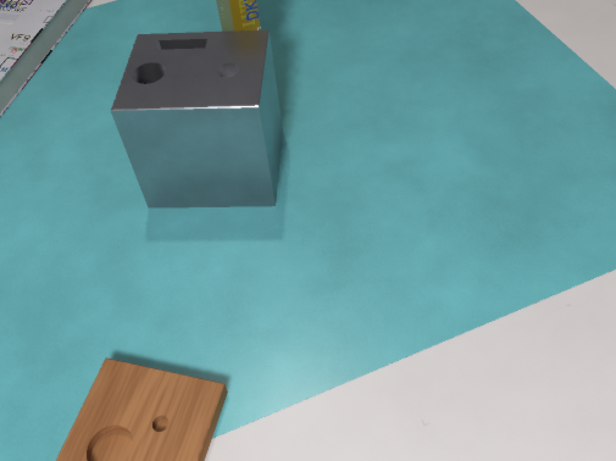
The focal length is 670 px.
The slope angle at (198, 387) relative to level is 0°.
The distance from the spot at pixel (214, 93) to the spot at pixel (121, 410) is 152 mm.
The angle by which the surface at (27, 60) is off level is 88°.
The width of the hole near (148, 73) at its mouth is 17 mm.
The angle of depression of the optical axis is 53°.
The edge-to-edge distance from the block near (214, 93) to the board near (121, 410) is 97 mm.
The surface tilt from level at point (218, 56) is 0°.
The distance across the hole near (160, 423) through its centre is 7 mm.
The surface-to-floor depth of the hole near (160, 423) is 4 mm.
